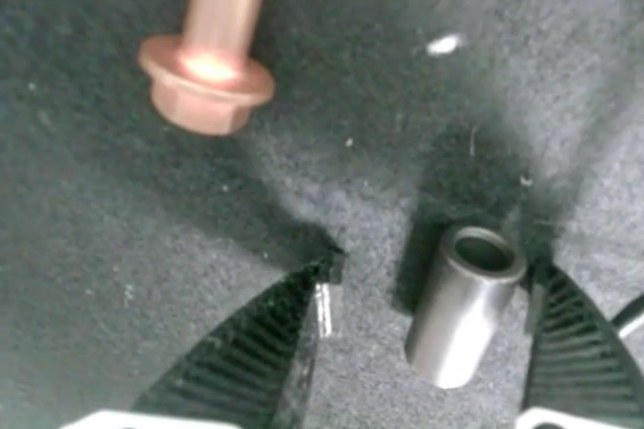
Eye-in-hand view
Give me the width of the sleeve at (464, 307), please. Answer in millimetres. roughly 20 millimeters
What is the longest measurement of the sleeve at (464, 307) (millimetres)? roughly 44 millimeters
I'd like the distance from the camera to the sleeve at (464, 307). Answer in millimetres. roughly 122 millimeters
